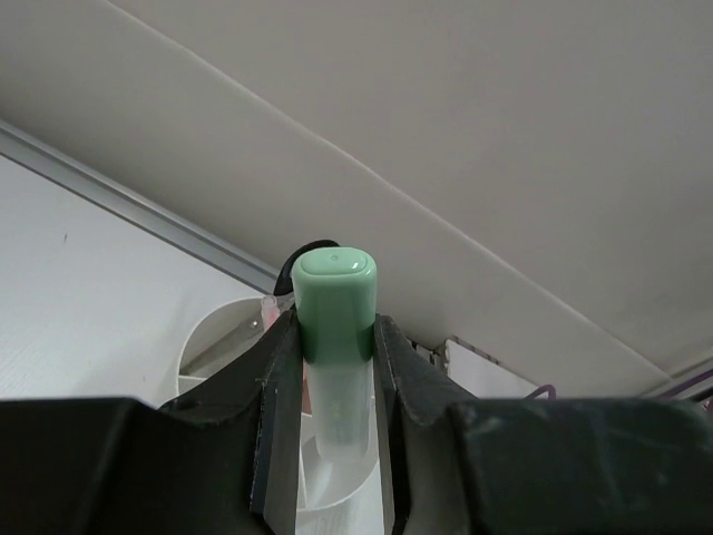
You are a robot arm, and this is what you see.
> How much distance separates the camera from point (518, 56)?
about 37.4 cm
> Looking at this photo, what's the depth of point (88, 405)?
about 3.5 cm
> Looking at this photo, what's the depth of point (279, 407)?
about 9.0 cm
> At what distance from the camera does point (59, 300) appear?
about 32.8 cm
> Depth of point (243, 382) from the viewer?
about 8.6 cm
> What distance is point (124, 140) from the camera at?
about 44.6 cm
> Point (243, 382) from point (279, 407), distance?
about 0.9 cm
